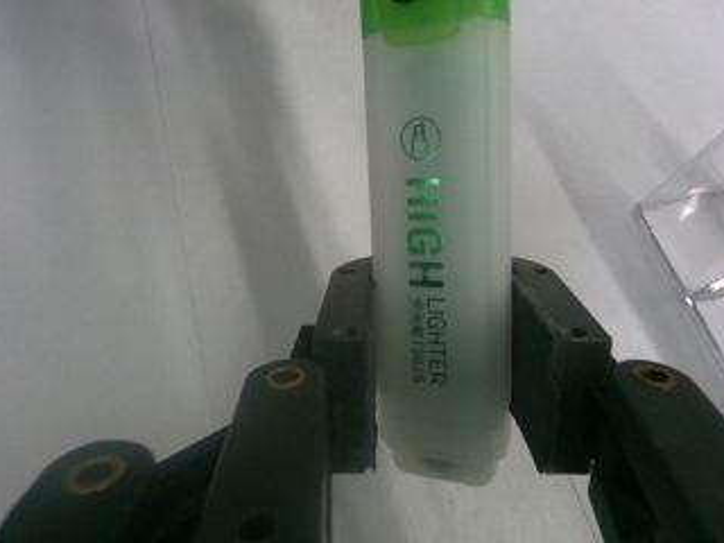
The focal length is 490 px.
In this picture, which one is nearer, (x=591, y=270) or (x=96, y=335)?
(x=96, y=335)

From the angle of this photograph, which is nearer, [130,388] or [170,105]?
[130,388]

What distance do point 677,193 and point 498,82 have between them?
0.150 m

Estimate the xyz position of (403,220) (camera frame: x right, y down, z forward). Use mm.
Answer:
(7, -9, 83)

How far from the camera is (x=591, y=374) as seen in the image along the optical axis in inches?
2.73

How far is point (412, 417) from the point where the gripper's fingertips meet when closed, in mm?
32

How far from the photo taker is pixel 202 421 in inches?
5.09

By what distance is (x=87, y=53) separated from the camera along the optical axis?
17.3 centimetres

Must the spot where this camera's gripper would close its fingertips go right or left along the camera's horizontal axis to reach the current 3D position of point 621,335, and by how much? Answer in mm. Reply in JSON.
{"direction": "right", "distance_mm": 72}

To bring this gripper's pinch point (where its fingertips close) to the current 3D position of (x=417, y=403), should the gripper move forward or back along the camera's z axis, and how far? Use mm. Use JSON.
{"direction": "back", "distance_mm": 25}

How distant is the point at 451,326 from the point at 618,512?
3.6 centimetres

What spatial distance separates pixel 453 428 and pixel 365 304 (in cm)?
2.7

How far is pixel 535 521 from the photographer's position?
5.20 inches

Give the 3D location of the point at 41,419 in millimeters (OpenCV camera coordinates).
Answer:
(-77, 36, 124)

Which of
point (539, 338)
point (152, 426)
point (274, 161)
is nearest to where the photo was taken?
point (539, 338)

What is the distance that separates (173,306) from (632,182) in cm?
18.0

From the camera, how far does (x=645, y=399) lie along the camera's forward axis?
62 millimetres

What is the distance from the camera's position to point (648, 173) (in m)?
0.200

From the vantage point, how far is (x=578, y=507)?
0.445ft

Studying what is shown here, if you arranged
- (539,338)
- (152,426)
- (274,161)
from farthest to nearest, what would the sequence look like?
(274,161) > (152,426) > (539,338)

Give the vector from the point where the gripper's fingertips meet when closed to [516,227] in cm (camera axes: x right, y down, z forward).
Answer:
(4.0, -2.2, 6.3)

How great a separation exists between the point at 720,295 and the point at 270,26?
20.1cm

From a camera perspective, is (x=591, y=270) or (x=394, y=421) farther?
(x=591, y=270)

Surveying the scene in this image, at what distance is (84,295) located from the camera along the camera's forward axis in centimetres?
13.8

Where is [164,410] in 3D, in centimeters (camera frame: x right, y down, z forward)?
(-5.0, 3.6, 12.9)

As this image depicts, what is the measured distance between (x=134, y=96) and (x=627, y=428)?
0.174 m

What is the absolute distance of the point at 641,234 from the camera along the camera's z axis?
0.184 metres
